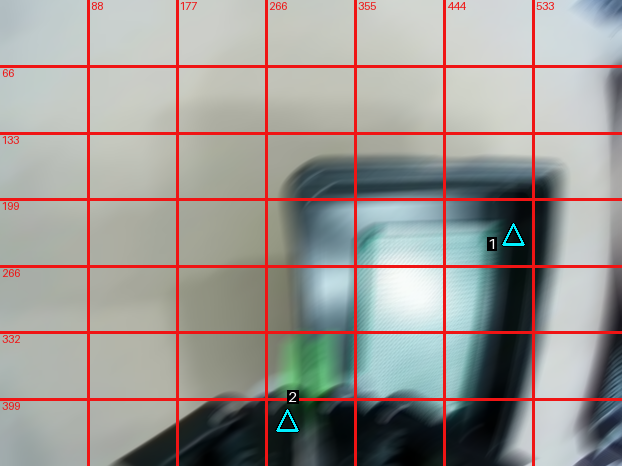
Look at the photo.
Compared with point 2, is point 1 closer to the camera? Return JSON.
{"value": false}
